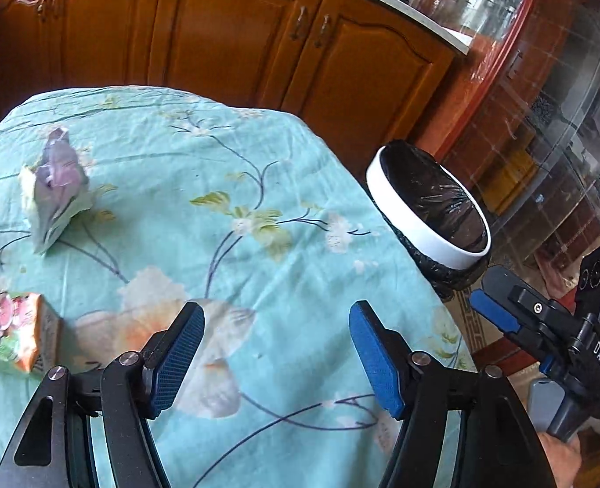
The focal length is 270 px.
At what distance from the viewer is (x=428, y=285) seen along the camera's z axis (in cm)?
25.1

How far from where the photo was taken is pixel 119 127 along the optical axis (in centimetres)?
23.6

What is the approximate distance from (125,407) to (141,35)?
0.93 m

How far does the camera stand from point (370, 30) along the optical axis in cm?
58.5

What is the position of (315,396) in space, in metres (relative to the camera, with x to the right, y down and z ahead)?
(0.012, 0.095, 0.150)

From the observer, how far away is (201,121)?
0.29 meters

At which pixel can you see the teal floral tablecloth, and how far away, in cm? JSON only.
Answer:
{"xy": [243, 157], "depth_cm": 27.1}

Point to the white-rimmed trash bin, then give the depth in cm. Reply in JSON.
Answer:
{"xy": [432, 241], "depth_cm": 26.5}

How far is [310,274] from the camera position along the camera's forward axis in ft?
0.68

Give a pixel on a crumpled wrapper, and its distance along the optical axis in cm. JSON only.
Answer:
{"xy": [53, 193], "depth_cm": 12.1}

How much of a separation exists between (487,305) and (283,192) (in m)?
0.22

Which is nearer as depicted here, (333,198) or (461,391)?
(461,391)

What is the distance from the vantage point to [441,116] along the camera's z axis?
783mm

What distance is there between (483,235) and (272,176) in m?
0.31

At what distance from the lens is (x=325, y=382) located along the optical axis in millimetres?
157

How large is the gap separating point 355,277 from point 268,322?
0.285 ft

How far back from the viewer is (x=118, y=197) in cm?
18.5

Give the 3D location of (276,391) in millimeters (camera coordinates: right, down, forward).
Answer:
(-13, 88, 145)

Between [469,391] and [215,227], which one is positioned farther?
[215,227]

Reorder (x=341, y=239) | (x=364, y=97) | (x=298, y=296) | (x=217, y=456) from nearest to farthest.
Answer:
(x=217, y=456) → (x=298, y=296) → (x=341, y=239) → (x=364, y=97)
